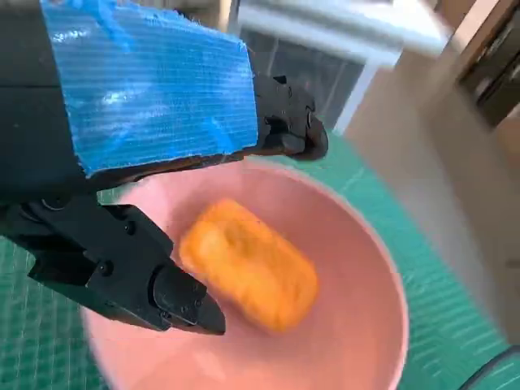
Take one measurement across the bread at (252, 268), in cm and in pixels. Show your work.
Actual span ~ 11.5 cm
Endpoints: (193, 223), (309, 311)
Apparent span = sqrt((309 - 193)**2 + (311 - 223)**2) = 146 px
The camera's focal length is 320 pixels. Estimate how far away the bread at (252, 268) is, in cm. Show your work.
Distance from the camera = focal length * actual span / apparent span = 320 * 11.5 / 146 = 25.2 cm
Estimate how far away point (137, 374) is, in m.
0.17
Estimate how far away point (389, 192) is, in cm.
45.1
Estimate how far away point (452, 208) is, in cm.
187.2
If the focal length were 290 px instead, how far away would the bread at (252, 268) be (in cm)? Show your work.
Distance from the camera = focal length * actual span / apparent span = 290 * 11.5 / 146 = 22.8 cm
